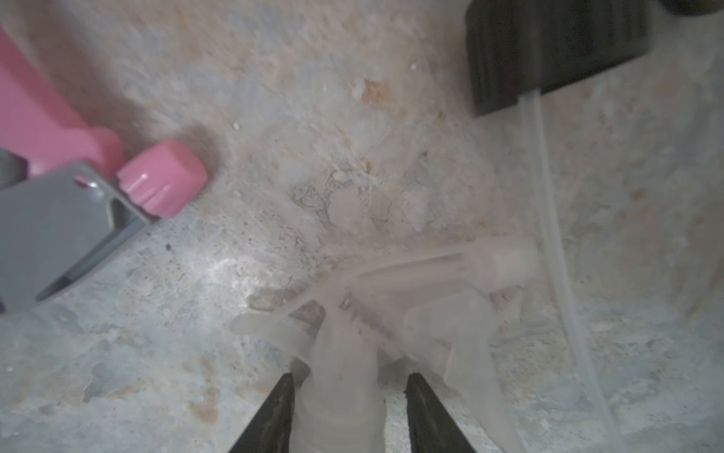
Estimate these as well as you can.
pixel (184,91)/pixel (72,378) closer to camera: pixel (184,91)
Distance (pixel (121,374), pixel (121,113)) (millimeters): 86
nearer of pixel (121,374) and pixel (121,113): pixel (121,113)
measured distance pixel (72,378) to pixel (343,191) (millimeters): 119
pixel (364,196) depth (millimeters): 81
